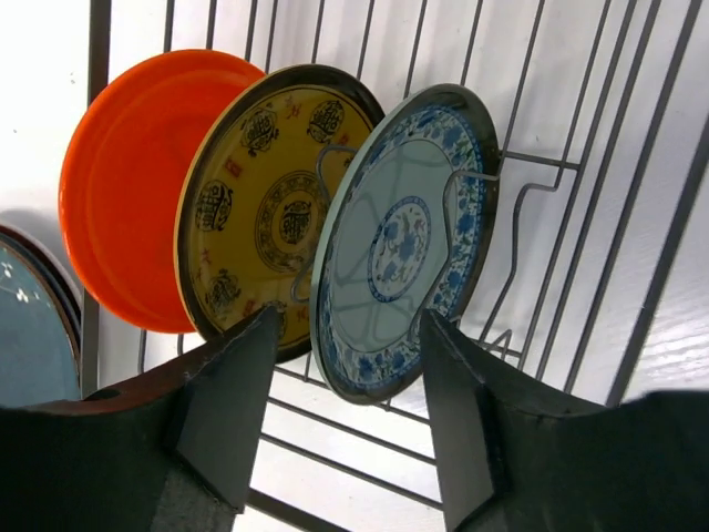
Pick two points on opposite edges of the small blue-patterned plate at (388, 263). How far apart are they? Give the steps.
Actual size ≈ 14.1 cm
Edge pixels: (355, 401), (452, 86)
Size in pixels = √((452 - 355)² + (401 - 86)²) = 330 px
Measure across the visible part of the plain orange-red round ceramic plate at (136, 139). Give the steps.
Actual size ≈ 12.2 cm
Edge pixels: (111, 310), (181, 51)
Size in pixels = √((181 - 111)² + (310 - 51)²) = 268 px
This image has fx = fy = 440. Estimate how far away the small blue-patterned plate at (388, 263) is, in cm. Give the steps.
Depth = focal length · actual size / size in pixels = 440 · 14.1 / 330 = 18.8 cm
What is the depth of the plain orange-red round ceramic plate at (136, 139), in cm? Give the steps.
Depth = focal length · actual size / size in pixels = 440 · 12.2 / 268 = 20.0 cm
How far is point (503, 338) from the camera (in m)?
0.264
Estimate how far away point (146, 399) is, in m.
0.071
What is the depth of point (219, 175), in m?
0.180
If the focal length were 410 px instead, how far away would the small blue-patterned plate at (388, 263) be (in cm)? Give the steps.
Depth = focal length · actual size / size in pixels = 410 · 14.1 / 330 = 17.5 cm
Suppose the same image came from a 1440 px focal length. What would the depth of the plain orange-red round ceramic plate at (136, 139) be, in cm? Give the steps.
Depth = focal length · actual size / size in pixels = 1440 · 12.2 / 268 = 65.6 cm
